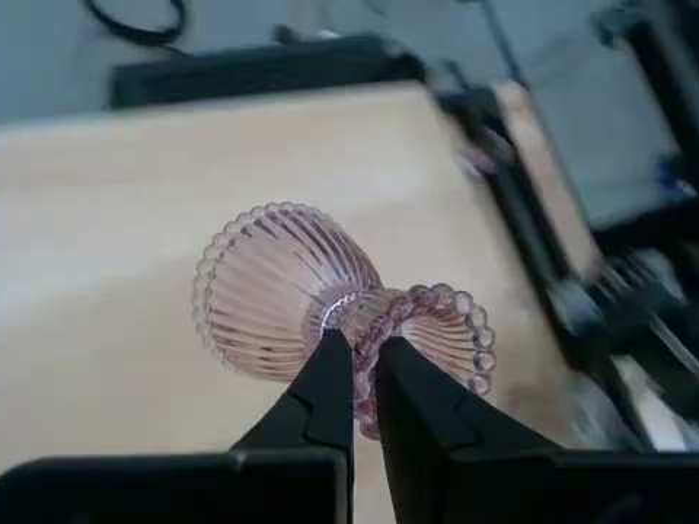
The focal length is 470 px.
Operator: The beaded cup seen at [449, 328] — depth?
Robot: about 12.8 centimetres
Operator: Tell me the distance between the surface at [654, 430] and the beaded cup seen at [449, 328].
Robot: about 70.5 centimetres
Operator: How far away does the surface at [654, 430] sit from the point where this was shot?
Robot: about 67.4 centimetres
